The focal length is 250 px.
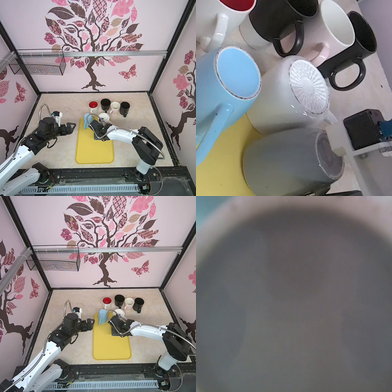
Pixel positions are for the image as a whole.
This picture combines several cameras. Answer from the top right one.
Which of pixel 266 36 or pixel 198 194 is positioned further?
pixel 266 36

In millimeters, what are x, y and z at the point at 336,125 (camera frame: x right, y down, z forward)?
(38, 27, 277)

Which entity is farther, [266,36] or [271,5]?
[266,36]

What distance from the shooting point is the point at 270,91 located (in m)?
0.331

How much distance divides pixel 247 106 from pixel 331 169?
11.4 centimetres

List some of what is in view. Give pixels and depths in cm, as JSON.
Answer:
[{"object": "grey mug", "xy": [284, 164], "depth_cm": 29.7}]

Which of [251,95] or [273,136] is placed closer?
[251,95]

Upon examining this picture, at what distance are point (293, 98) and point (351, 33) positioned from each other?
210mm

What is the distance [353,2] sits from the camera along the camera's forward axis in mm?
832

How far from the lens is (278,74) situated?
32.9 cm

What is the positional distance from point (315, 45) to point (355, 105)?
0.222 meters

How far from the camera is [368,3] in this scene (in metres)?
0.912

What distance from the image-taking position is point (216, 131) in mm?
236

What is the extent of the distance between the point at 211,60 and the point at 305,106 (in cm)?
13.9

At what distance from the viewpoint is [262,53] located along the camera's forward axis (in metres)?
0.458

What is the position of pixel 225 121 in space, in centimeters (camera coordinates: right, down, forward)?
(-6.6, 2.1, 23.6)

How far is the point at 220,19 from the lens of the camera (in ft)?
1.016

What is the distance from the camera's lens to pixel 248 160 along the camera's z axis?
0.325m
